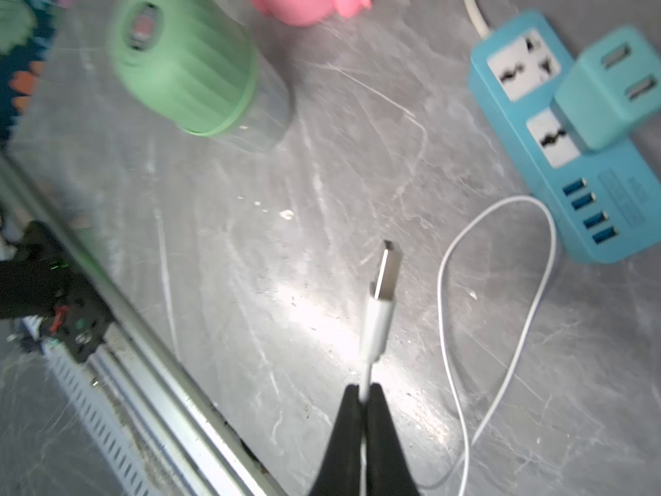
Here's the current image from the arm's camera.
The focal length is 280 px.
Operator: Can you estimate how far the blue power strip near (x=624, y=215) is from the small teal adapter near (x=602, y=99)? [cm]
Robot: I get 6.5cm.
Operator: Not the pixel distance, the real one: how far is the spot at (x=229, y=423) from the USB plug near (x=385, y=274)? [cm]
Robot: Approximately 28.5cm.
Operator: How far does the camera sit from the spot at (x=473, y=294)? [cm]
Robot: About 19.9cm.
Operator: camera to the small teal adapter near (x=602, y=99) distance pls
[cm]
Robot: I'd say 12.2cm.
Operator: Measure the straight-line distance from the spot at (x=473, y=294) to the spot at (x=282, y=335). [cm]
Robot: Around 16.9cm, point to point.
